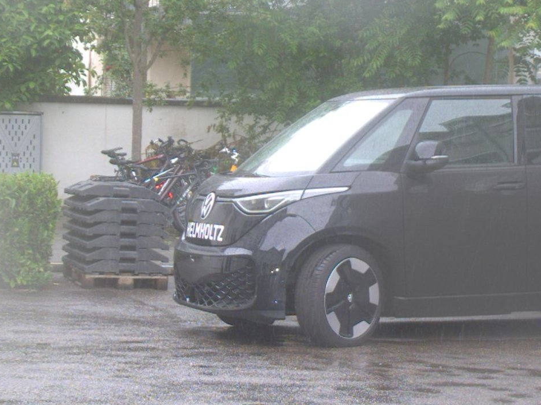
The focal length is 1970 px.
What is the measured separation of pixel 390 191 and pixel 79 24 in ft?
55.1

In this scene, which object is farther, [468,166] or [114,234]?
[114,234]

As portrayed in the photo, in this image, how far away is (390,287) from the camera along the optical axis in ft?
46.3

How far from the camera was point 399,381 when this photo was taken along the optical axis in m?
11.8

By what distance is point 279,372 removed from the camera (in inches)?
464

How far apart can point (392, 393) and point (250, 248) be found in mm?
2954

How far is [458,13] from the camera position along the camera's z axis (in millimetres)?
24718

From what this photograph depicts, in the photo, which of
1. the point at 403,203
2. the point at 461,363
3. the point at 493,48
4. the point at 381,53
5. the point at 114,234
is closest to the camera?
the point at 461,363

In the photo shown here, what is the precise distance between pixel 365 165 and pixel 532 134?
1.33 m

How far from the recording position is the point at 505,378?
12.1m

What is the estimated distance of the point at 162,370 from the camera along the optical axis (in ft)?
38.9

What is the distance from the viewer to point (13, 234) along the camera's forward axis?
1741cm

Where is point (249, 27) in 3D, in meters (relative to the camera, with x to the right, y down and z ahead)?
(-0.30, -2.43, 27.41)

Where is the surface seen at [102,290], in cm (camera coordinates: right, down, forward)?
(-153, 80, 1784)

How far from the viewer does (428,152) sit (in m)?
14.1

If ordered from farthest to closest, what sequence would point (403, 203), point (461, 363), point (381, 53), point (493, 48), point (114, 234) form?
point (493, 48) → point (381, 53) → point (114, 234) → point (403, 203) → point (461, 363)

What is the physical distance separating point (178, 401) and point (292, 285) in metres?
3.51

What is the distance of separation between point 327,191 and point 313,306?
833mm

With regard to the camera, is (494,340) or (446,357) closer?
(446,357)

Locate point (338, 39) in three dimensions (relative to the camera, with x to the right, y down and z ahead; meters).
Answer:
(0.93, -2.23, 27.15)

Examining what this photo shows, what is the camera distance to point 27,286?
17525 mm

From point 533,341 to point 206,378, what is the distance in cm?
366
